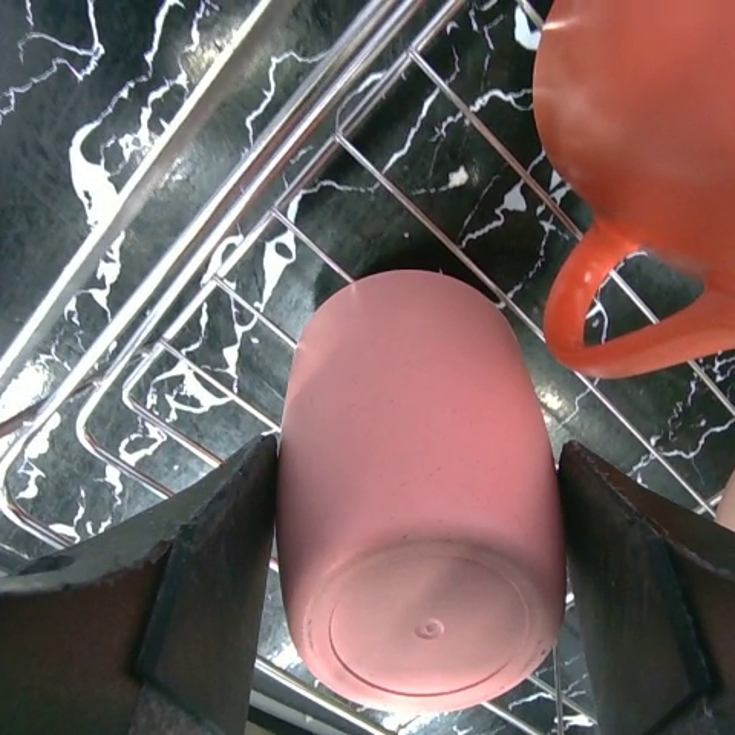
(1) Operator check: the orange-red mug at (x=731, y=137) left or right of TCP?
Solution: right
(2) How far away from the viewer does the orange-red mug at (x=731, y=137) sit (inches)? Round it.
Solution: roughly 3 inches
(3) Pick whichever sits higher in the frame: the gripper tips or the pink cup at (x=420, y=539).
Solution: the gripper tips
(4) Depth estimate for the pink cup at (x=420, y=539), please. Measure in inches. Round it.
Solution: roughly 4 inches
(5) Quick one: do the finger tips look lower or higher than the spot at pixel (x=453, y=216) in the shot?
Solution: lower
